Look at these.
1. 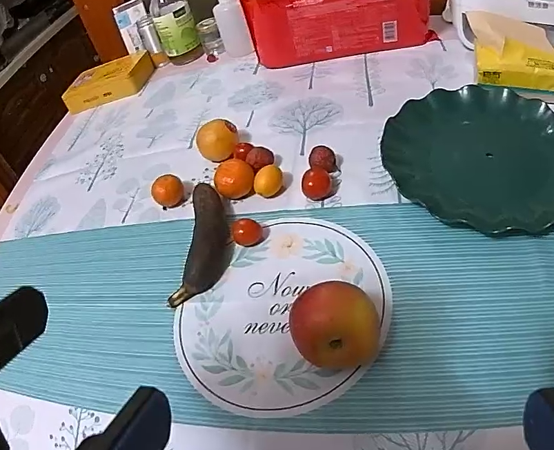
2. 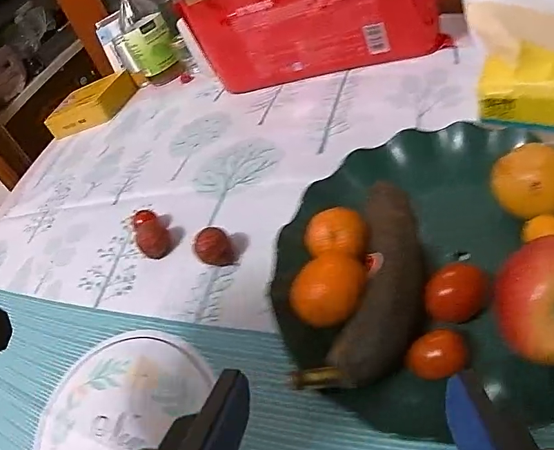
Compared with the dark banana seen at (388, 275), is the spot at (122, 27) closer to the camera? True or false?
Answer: False.
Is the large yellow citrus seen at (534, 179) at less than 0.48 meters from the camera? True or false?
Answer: True.
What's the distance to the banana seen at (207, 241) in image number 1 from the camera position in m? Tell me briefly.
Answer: About 0.42 meters from the camera.
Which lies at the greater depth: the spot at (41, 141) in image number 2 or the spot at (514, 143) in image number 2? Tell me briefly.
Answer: The spot at (41, 141) in image number 2 is further.
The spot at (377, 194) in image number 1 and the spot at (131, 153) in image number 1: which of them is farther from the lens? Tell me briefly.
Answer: My answer is the spot at (131, 153) in image number 1.
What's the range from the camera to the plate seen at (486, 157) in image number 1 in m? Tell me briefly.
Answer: The plate seen at (486, 157) in image number 1 sits about 0.42 meters away.
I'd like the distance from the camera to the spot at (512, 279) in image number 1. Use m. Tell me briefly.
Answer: The depth is 0.33 meters.
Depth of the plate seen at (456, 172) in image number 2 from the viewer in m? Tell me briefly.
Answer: I'd say 0.30 meters.
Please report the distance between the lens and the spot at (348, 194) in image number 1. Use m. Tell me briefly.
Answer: It's roughly 0.44 meters from the lens.
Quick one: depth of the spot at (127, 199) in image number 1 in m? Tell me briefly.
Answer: The spot at (127, 199) in image number 1 sits about 0.54 meters away.
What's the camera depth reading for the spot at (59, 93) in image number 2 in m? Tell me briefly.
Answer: Somewhere near 1.51 meters.
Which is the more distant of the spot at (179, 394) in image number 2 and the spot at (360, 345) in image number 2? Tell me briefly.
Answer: The spot at (179, 394) in image number 2 is deeper.
